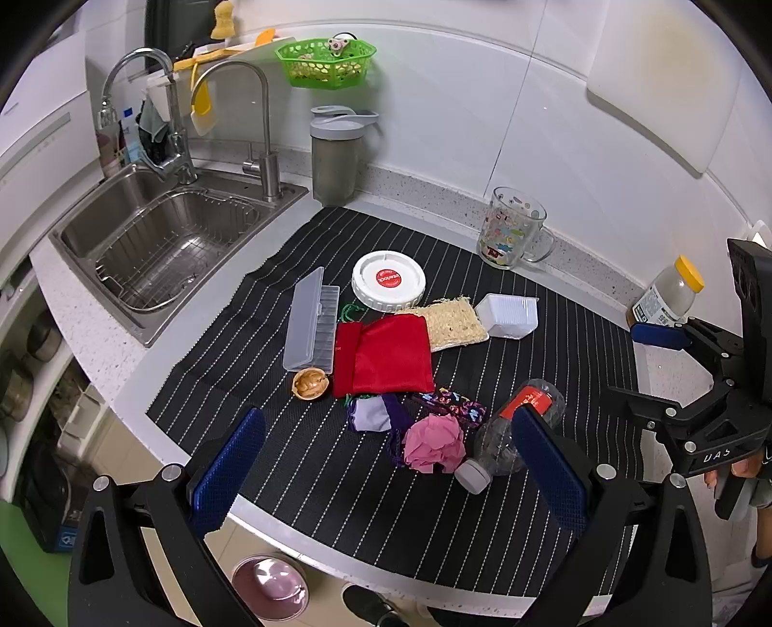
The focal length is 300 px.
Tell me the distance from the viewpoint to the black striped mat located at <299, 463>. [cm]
24.6 cm
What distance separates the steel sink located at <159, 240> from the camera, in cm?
50.8 cm
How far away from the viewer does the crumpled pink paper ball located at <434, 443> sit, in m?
0.238 m
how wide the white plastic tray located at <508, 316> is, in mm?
52 mm
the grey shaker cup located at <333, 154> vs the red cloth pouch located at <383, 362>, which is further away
the grey shaker cup
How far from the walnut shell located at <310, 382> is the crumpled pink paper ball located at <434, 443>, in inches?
5.2 in
